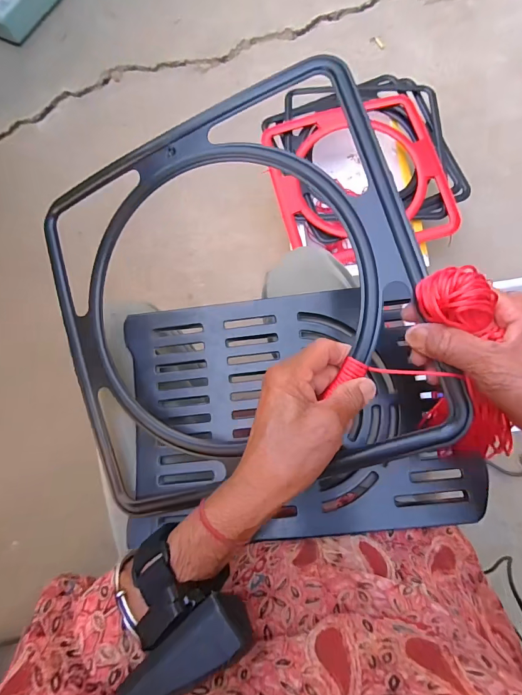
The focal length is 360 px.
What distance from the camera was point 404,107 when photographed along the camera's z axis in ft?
2.54

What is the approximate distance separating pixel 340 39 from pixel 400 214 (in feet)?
3.73

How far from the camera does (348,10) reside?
104.8 centimetres

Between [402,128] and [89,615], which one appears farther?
[402,128]

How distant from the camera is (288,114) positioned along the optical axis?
30.87 inches

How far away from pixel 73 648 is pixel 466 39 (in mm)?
1490

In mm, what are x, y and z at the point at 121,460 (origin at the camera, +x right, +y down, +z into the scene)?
(-137, 111, 356)

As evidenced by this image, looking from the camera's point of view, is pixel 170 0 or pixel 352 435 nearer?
pixel 352 435

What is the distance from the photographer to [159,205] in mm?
925

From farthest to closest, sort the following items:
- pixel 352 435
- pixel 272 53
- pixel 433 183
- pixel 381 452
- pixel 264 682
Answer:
pixel 272 53, pixel 433 183, pixel 352 435, pixel 381 452, pixel 264 682

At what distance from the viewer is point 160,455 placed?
369 millimetres

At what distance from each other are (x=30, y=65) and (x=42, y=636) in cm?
139.4

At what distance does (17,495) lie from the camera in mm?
893

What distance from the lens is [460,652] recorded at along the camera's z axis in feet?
0.68

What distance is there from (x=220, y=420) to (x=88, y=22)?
1382 mm

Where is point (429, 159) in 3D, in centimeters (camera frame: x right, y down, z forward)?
(34.9, -39.0, 73.6)

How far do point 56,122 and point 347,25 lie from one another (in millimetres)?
892

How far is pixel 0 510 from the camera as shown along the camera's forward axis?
0.85m

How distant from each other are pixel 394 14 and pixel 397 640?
4.945ft

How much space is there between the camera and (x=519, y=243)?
886 millimetres

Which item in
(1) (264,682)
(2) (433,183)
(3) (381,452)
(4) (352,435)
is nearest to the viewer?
(1) (264,682)

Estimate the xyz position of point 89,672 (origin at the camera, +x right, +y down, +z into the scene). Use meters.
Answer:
(-0.098, 0.186, 0.208)

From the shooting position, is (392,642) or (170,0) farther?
(170,0)
